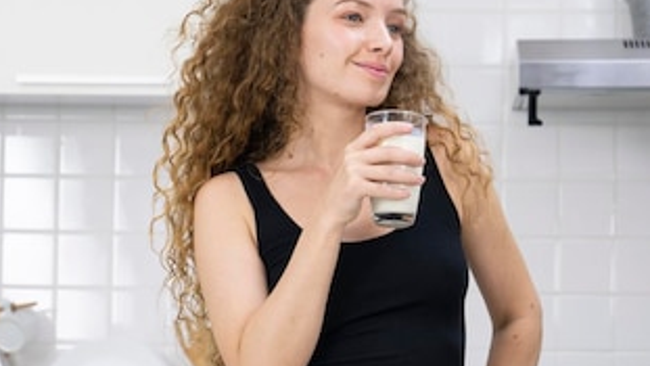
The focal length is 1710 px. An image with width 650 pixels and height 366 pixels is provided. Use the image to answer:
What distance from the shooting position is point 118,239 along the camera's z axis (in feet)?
12.9

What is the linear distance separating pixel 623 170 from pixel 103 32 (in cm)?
123

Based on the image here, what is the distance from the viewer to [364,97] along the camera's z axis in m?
2.23

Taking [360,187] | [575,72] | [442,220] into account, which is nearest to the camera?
[360,187]

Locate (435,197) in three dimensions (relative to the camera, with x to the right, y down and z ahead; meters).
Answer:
(0.15, 0.02, 2.31)

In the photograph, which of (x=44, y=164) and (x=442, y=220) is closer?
(x=442, y=220)

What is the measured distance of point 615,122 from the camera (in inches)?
154

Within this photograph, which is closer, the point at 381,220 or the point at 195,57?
the point at 381,220

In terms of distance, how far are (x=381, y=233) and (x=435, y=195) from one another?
118 mm

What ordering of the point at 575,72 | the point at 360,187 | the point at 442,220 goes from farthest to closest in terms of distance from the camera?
the point at 575,72, the point at 442,220, the point at 360,187

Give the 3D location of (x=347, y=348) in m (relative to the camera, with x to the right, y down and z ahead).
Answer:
(0.03, 0.22, 2.22)

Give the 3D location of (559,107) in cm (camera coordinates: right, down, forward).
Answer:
(53, -17, 389)

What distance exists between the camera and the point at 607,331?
3886mm

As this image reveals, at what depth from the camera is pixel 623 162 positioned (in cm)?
391

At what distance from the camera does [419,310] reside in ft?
7.35

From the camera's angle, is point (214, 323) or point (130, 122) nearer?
point (214, 323)

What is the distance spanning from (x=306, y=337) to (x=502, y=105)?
6.43 ft

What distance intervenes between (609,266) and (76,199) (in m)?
1.24

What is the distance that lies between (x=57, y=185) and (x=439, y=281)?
1.89m

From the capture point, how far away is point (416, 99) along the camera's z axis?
2.52 m

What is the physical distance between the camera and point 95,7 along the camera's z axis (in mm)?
3626

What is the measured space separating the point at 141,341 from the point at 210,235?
172 centimetres

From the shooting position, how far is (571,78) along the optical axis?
11.5 ft
